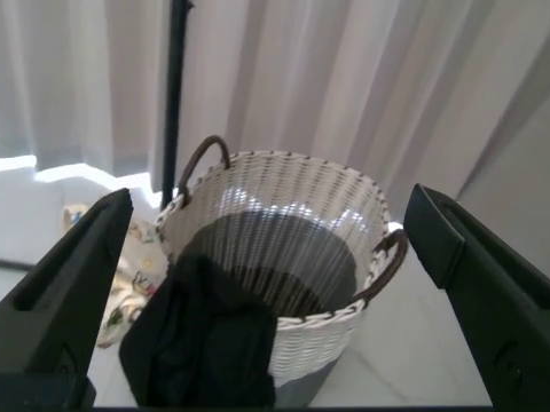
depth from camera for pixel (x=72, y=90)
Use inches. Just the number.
44.5
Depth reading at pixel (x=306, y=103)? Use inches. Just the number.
44.3
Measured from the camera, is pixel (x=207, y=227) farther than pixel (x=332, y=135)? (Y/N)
N
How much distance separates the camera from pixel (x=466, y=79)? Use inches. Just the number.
43.7
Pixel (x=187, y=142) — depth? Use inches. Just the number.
47.6
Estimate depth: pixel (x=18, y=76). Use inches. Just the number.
42.6
